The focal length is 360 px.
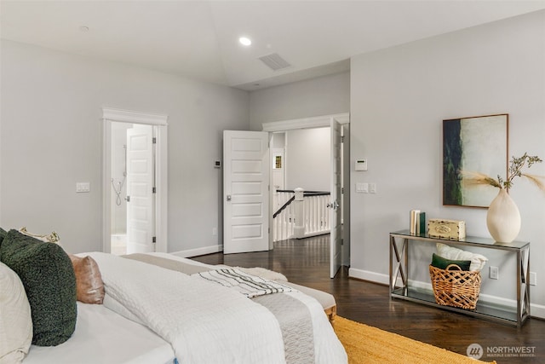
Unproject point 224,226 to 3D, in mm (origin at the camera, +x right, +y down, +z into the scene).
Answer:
(-799, 736, 6012)

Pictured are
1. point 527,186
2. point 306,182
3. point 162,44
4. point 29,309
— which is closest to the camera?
point 29,309

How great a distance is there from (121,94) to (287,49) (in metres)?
2.34

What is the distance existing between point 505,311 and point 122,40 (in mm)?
5109

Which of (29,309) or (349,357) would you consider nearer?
(29,309)

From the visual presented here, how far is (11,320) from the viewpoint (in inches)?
52.2

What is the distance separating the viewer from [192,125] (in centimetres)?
577

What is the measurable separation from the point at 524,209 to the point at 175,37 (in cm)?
437

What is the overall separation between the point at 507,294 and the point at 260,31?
156 inches

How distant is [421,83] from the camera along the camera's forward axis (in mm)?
4031

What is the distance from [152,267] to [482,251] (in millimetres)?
3147

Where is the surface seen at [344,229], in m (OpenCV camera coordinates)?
(1.07, 0.71, 5.39)

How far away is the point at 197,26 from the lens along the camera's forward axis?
461 centimetres

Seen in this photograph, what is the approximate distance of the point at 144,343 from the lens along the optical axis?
58.1 inches

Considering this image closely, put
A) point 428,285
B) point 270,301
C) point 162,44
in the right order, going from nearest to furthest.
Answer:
point 270,301
point 428,285
point 162,44

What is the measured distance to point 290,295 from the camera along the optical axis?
2059mm

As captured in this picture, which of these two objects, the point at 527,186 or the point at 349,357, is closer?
the point at 349,357

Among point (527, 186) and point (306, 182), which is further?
point (306, 182)

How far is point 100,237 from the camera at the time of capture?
188 inches

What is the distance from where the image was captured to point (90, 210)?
4676mm

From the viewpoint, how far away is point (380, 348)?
8.61 feet

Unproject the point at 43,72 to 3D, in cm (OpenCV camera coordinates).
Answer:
(-271, -130, 429)

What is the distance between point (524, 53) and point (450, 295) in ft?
7.73
